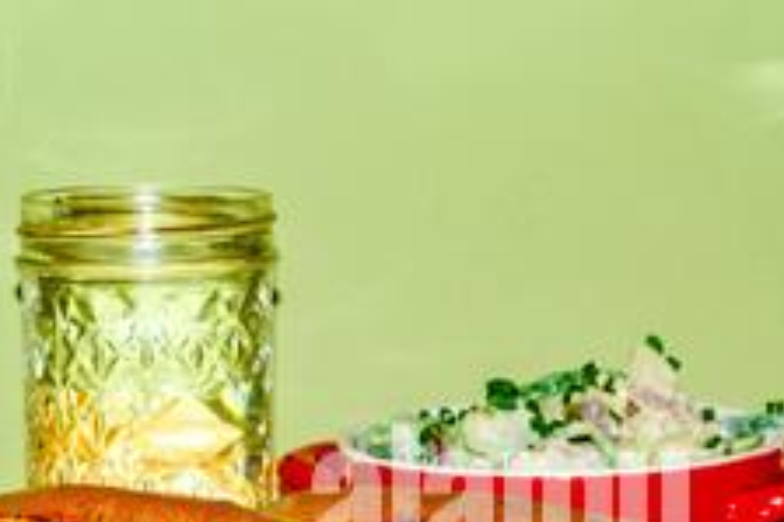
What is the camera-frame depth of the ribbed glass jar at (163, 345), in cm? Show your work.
Edge pixels: (147, 187), (147, 490)
Real size across the view ≈ 7.9 cm
Size in the image = 490 - 187 = 303 px
Focal length ≈ 4050 px
Distance = focal length × real size / size in the image = 4050 × 7.9 / 303 = 105.6 cm
